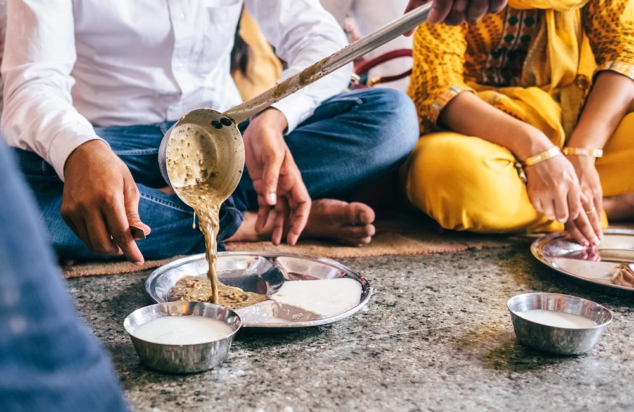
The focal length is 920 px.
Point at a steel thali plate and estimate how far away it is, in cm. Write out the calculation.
Position in the image: (259, 282)
Edges: (151, 274), (371, 289)
Size in the image = √((371 - 151)² + (289 - 274)²) = 221 px
Physical size ≈ 30.9 cm
Distance = focal length · physical size / size in the image = 920 · 30.9 / 221 = 128.6 cm
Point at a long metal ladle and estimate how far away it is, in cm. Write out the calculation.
Position in the image: (221, 135)
Edges: (164, 177), (430, 4)
Size in the image = √((430 - 164)² + (177 - 4)²) = 317 px
Physical size ≈ 40.7 cm
Distance = focal length · physical size / size in the image = 920 · 40.7 / 317 = 118.1 cm
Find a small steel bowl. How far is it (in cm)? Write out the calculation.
Position in the image: (182, 352)
Edges: (130, 338), (234, 334)
Size in the image = √((234 - 130)² + (338 - 334)²) = 104 px
Physical size ≈ 11.6 cm
Distance = focal length · physical size / size in the image = 920 · 11.6 / 104 = 102.6 cm
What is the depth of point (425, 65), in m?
1.641
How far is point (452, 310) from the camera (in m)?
1.230
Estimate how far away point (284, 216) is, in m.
1.399
